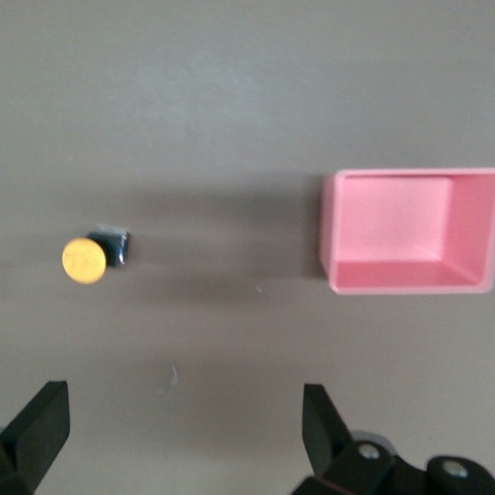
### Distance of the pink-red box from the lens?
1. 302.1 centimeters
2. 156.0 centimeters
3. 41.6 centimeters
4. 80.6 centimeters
3. 41.6 centimeters

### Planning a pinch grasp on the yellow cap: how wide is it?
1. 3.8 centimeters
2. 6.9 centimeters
1. 3.8 centimeters

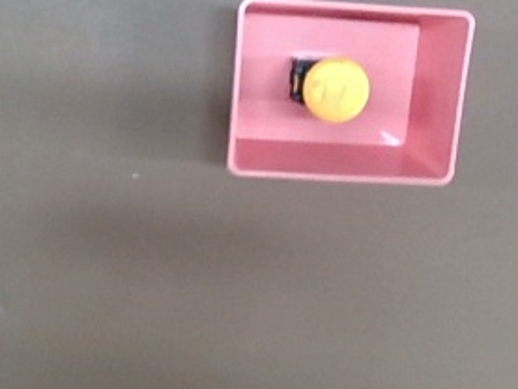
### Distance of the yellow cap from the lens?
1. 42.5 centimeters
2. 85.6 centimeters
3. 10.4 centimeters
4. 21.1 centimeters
1. 42.5 centimeters

